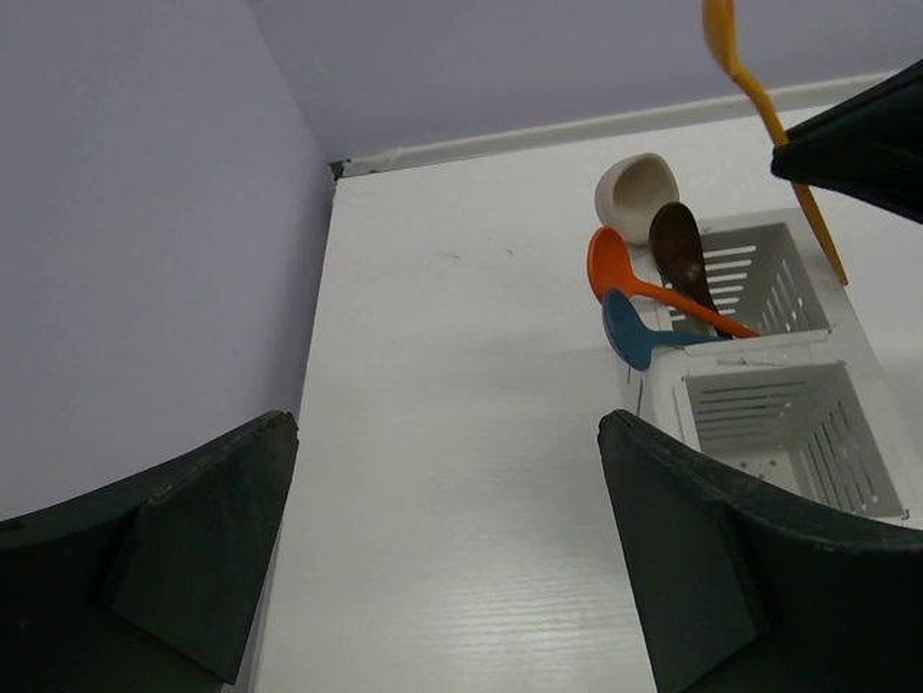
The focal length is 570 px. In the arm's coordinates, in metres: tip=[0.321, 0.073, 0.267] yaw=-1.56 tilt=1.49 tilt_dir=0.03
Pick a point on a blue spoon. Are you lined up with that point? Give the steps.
Blue spoon: pixel (632, 340)
Spot straight below the gripper: (535, 602)
Gap right in the image: about 0.065 m
Gap up in the image: about 0.078 m
Image right, in the arm's axes = (cos(yaw), sin(yaw)) = (cos(-1.56), sin(-1.56)) = (0.011, -1.000)
Image up, in the arm's axes = (-sin(yaw), cos(yaw)) = (1.000, 0.011)
Move = gap right * image right + gap up * image up = 0.065 * (0.011, -1.000) + 0.078 * (1.000, 0.011) = (0.079, -0.064) m
Target = tip + move = (0.321, 0.073) + (0.079, -0.064) = (0.400, 0.009) m
Distance to move = sqrt(0.079^2 + (-0.064)^2) = 0.102 m
Lined up (within 0.02 m)? 0.102 >= 0.02, so no
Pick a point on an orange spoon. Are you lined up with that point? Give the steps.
Orange spoon: pixel (610, 270)
Spot straight below the gripper: (535, 602)
Gap right in the image: about 0.060 m
Gap up in the image: about 0.114 m
Image right, in the arm's axes = (cos(yaw), sin(yaw)) = (cos(-1.56), sin(-1.56)) = (0.011, -1.000)
Image up, in the arm's axes = (-sin(yaw), cos(yaw)) = (1.000, 0.011)
Move = gap right * image right + gap up * image up = 0.060 * (0.011, -1.000) + 0.114 * (1.000, 0.011) = (0.115, -0.059) m
Target = tip + move = (0.321, 0.073) + (0.115, -0.059) = (0.436, 0.014) m
Distance to move = sqrt(0.115^2 + (-0.059)^2) = 0.129 m
Lined up (within 0.02 m)? 0.129 >= 0.02, so no
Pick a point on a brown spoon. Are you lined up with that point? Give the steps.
Brown spoon: pixel (674, 238)
Spot straight below the gripper: (535, 602)
Gap right in the image: about 0.101 m
Gap up in the image: about 0.153 m
Image right, in the arm's axes = (cos(yaw), sin(yaw)) = (cos(-1.56), sin(-1.56)) = (0.011, -1.000)
Image up, in the arm's axes = (-sin(yaw), cos(yaw)) = (1.000, 0.011)
Move = gap right * image right + gap up * image up = 0.101 * (0.011, -1.000) + 0.153 * (1.000, 0.011) = (0.154, -0.099) m
Target = tip + move = (0.321, 0.073) + (0.154, -0.099) = (0.475, -0.026) m
Distance to move = sqrt(0.154^2 + (-0.099)^2) = 0.183 m
Lined up (within 0.02 m)? 0.183 >= 0.02, so no
